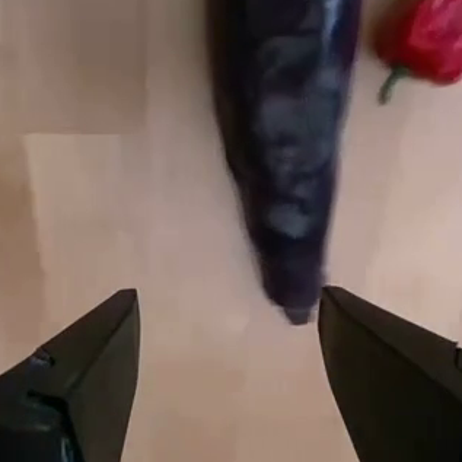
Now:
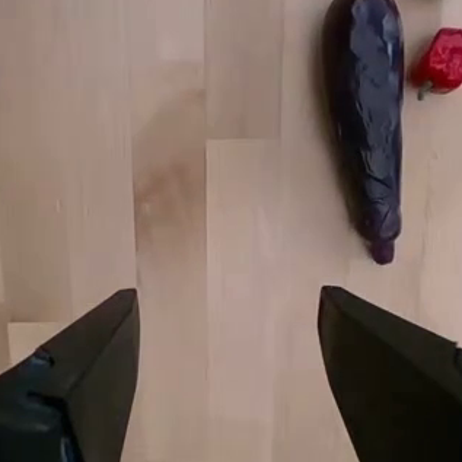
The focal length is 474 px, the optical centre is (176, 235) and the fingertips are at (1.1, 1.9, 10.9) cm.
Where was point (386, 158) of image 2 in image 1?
[309, 200]
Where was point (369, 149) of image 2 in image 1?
[281, 184]
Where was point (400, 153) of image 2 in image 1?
[333, 192]
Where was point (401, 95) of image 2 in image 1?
[345, 98]
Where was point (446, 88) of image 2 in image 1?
[442, 73]
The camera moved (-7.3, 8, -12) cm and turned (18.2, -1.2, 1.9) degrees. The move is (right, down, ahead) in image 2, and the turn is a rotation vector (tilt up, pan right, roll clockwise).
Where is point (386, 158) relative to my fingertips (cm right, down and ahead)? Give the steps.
Match in image 1: (309, 200)
Lens distortion: small
With the camera's turn undone = (309, 200) rotated by (-18.2, 1.2, -1.9) degrees = (325, 348)
Disparity in y = 348 - 158 = 190 px
Pixels from centre = 348 - 235 = 113 px
Depth = (focal length * move down - pixels from centre * move ahead) / disparity = (474 * 8 - 113 * (-12)) / 190 = (3792 - (-1356)) / 190 = 5148 / 190 = 27.1 cm
Right of the camera = (x - centre x) * depth / focal length = (386 - 176) * 27.1 / 474 = 12.0 cm
Down from the camera = (y - centre y) * depth / focal length = (158 - 235) * 27.1 / 474 = -4.4 cm
From the fingertips = (right, down, depth) - fingertips = (12.0, -4.4, 27.1) - (1.1, 1.9, 10.9) = (10.9, -6.3, 16.2) cm
Between the fingers? no
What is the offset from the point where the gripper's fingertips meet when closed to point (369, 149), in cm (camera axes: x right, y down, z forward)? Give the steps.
Match in image 1: (281, 184)
Lens distortion: small
With the camera's turn undone = (281, 184) rotated by (-18.2, 1.2, -1.9) degrees = (294, 333)
Disparity in y = 333 - 149 = 184 px
Pixels from centre = 333 - 235 = 98 px
Depth = (focal length * move down - pixels from centre * move ahead) / disparity = (474 * 8 - 98 * (-12)) / 184 = (3792 - (-1176)) / 184 = 4968 / 184 = 27.0 cm
Right of the camera = (x - centre x) * depth / focal length = (369 - 176) * 27.0 / 474 = 11.0 cm
Down from the camera = (y - centre y) * depth / focal length = (149 - 235) * 27.0 / 474 = -4.9 cm
From the fingertips = (right, down, depth) - fingertips = (11.0, -4.9, 27.0) - (1.1, 1.9, 10.9) = (9.9, -6.8, 16.1) cm
Between the fingers? no
